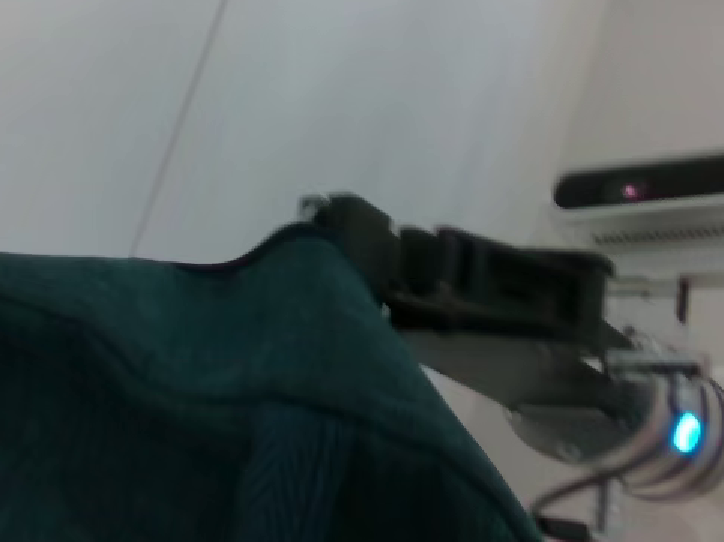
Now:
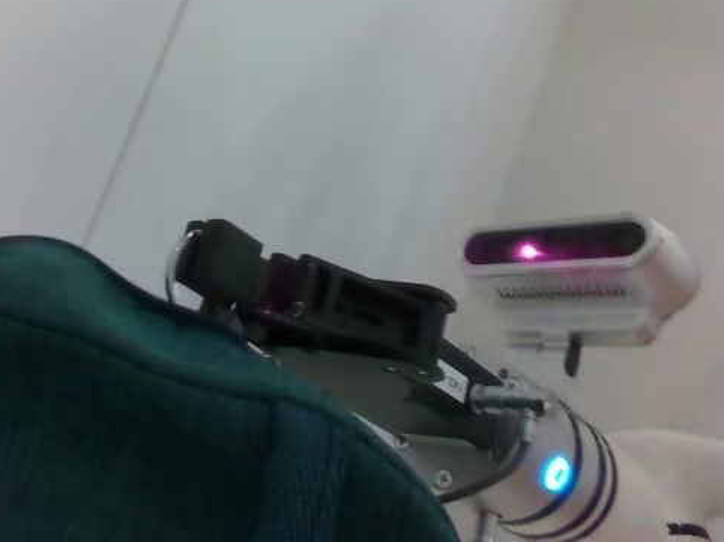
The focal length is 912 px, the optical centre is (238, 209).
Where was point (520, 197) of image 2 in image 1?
[590, 152]
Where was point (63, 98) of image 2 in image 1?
[125, 74]
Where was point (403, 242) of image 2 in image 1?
[471, 204]
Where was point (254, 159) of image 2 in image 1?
[318, 127]
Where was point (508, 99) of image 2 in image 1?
[575, 51]
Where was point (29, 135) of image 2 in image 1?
[93, 114]
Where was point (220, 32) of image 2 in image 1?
out of view
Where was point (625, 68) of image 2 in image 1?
[697, 11]
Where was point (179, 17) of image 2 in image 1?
out of view
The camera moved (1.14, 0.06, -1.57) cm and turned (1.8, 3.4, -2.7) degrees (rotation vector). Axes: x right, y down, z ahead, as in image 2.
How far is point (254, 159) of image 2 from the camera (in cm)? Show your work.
In image 1: (318, 127)
Lens distortion: small
Without the rotation = (318, 127) rotated by (-1.8, -3.4, 2.7) degrees = (267, 159)
Shift in x = 267 - 254 = 13 px
Pixels from centre = 267 - 238 = 29 px
Depth = (focal length * move right - pixels from centre * move ahead) / shift = (912 * 1.14 - 29 * (-1.57)) / 13 = (1039.68 - (-45.53)) / 13 = 1085.21 / 13 = 83.5 cm
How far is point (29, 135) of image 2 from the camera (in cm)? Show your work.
In image 1: (93, 114)
Lens distortion: small
Without the rotation = (93, 114) rotated by (-1.8, -3.4, 2.7) degrees = (41, 134)
Shift in x = 41 - 29 = 12 px
Pixels from centre = 41 - 238 = -197 px
Depth = (focal length * move right - pixels from centre * move ahead) / shift = (912 * 1.14 - (-197) * (-1.57)) / 12 = (1039.68 - 309.29) / 12 = 730.39 / 12 = 60.9 cm
